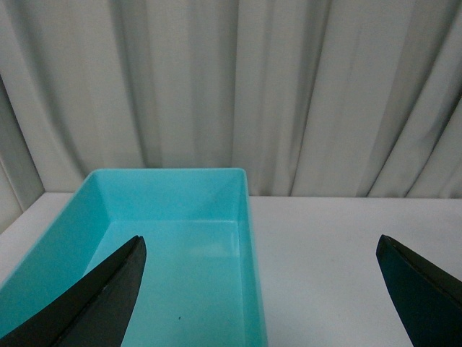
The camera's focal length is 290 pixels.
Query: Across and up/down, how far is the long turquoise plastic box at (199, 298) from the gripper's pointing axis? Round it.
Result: 2 inches left and 10 inches down.
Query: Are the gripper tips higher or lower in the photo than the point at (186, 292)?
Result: Higher.
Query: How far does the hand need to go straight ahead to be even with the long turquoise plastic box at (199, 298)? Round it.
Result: 6 inches.
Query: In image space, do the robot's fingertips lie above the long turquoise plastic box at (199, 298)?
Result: Yes.
